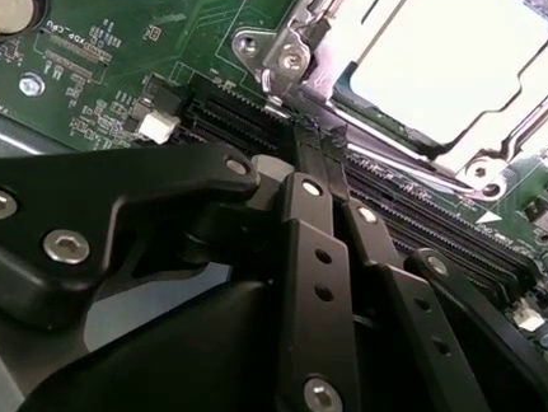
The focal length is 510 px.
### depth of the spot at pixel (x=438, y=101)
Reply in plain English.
The spot at pixel (x=438, y=101) has a depth from the camera of 14 centimeters.

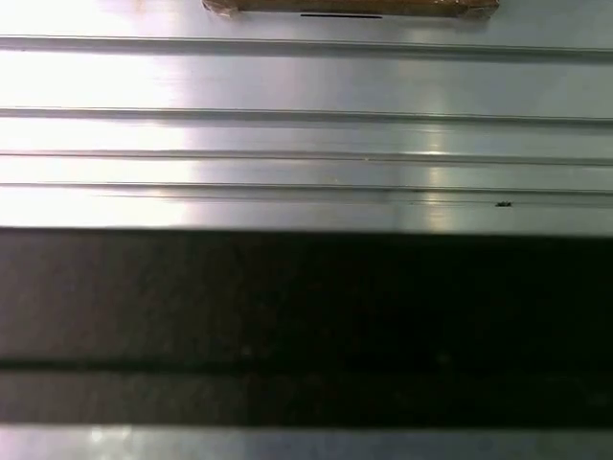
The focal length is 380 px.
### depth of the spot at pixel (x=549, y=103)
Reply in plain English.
The spot at pixel (x=549, y=103) has a depth from the camera of 21 centimeters.

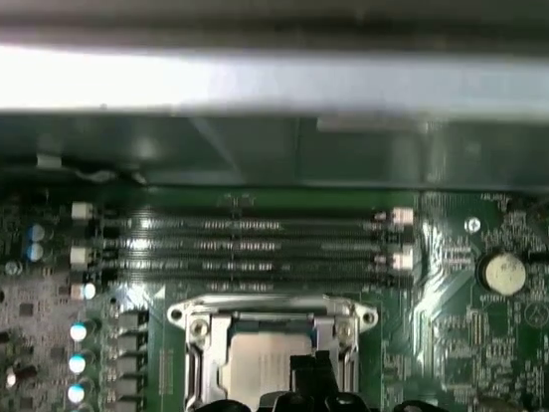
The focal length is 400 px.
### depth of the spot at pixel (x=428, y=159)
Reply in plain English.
The spot at pixel (x=428, y=159) has a depth from the camera of 13 centimeters.

